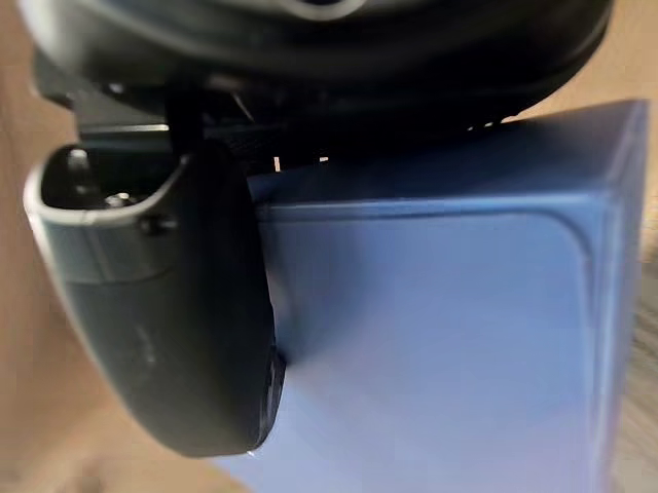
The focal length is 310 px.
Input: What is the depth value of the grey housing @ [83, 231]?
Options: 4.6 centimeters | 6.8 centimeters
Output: 4.6 centimeters
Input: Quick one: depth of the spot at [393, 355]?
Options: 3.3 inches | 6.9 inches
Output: 3.3 inches
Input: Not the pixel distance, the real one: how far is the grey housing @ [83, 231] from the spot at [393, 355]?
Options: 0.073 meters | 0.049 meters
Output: 0.073 meters
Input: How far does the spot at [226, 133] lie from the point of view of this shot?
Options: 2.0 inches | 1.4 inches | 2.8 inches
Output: 2.8 inches
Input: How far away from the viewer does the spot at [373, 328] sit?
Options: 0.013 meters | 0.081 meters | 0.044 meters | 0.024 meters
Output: 0.081 meters
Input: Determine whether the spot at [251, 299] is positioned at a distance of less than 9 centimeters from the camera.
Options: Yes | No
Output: Yes
